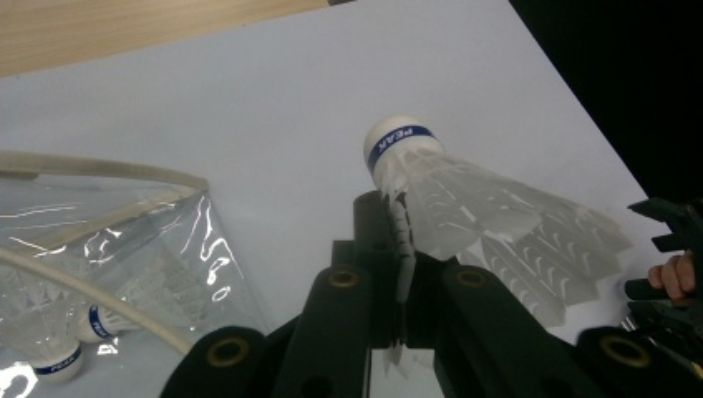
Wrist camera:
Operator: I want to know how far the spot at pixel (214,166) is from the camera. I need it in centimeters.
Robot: 33 centimeters
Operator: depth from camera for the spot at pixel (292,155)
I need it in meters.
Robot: 0.36 meters
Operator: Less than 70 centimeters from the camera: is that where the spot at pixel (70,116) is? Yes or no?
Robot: yes
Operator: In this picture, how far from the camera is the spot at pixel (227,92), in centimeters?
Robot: 35 centimeters
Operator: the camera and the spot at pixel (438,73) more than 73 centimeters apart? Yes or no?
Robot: no
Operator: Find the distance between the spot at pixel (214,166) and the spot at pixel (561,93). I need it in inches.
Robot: 19 inches
